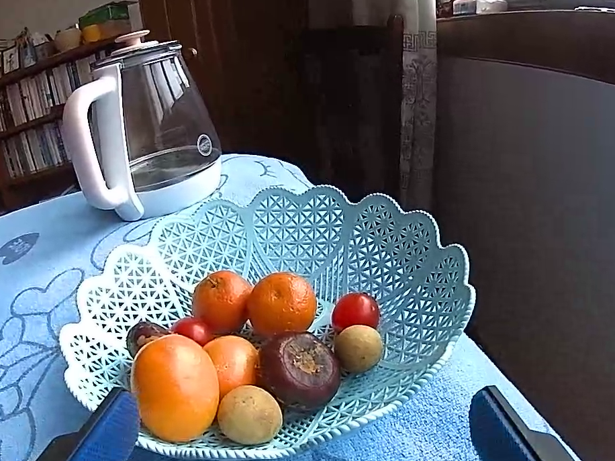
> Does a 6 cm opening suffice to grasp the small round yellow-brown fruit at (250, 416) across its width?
Yes
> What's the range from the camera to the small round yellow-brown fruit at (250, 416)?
Estimated at 6.3 in.
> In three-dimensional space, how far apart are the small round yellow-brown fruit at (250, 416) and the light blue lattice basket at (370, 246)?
Straight line: 5.8 in.
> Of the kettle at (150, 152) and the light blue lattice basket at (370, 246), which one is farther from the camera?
The kettle is further away.
